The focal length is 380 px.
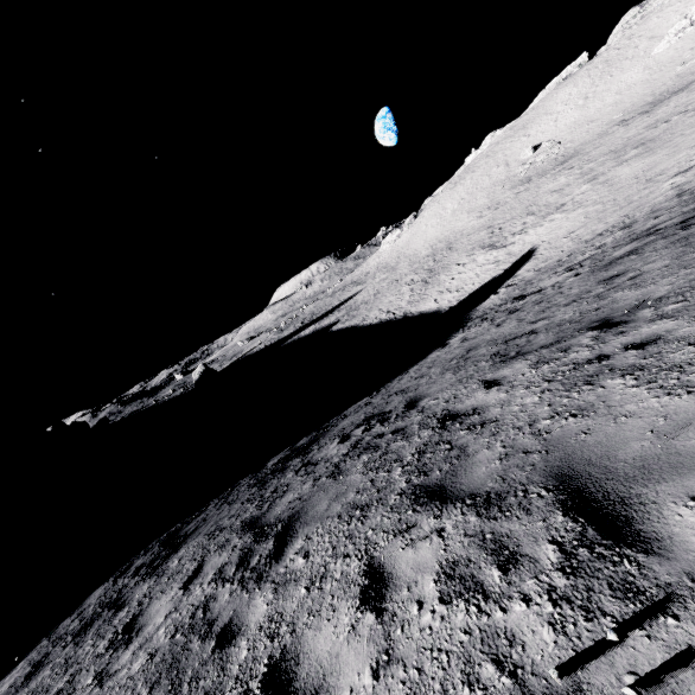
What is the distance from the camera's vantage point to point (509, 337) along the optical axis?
9921 millimetres

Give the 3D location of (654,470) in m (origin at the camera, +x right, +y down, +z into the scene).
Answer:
(2.20, 0.88, 2.72)

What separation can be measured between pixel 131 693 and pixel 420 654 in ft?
12.0

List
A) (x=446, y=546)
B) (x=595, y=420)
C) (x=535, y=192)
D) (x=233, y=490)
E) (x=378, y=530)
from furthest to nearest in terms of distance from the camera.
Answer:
(x=535, y=192) > (x=233, y=490) > (x=378, y=530) > (x=595, y=420) > (x=446, y=546)

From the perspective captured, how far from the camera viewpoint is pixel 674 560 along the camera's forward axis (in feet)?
6.97

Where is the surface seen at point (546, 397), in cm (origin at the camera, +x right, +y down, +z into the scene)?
(254, 63, 482)

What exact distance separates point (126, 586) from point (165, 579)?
171cm

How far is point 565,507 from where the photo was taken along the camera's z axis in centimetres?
290

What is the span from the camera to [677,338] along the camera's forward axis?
13.7ft

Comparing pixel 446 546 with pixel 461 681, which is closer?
pixel 461 681

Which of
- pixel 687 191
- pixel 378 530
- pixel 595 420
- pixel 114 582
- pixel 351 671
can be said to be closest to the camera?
pixel 351 671

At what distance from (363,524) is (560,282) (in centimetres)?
1319

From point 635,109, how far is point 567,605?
6071 centimetres

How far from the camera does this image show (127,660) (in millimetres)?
4953

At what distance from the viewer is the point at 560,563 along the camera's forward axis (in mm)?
2529

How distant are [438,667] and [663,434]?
7.89 feet

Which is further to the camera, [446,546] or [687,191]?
[687,191]

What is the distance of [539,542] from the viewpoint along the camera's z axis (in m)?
2.77

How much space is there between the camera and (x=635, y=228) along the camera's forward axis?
14571mm

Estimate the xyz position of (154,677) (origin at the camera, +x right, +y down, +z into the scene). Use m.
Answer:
(-2.08, 3.56, 4.25)

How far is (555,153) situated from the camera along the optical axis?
52431mm

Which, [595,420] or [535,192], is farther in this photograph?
[535,192]

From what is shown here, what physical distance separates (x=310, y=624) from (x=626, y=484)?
2.92m
